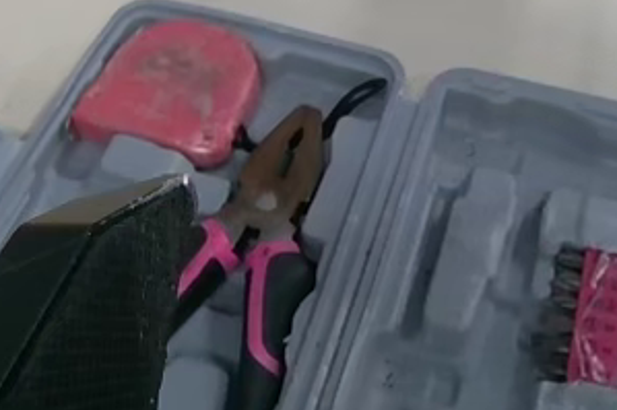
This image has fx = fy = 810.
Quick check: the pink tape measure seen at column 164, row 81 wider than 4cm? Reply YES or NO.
YES
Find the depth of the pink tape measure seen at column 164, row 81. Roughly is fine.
about 30cm
